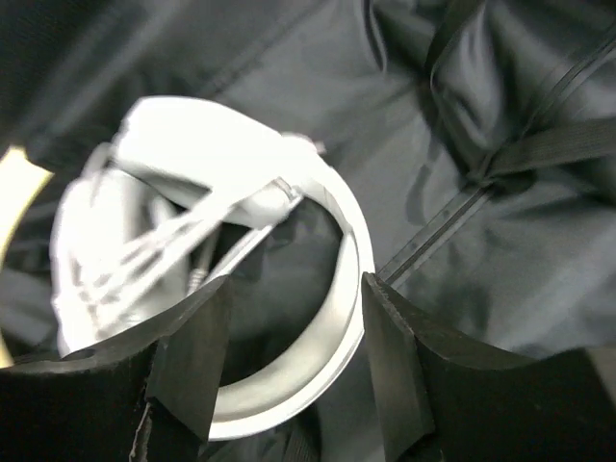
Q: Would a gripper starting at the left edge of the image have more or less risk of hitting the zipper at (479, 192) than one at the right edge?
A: less
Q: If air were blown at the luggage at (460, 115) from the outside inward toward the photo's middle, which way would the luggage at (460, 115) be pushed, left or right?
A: left
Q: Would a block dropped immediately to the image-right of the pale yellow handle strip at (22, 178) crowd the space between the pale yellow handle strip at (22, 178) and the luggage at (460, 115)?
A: yes
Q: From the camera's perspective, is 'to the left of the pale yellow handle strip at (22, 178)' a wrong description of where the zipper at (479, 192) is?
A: yes
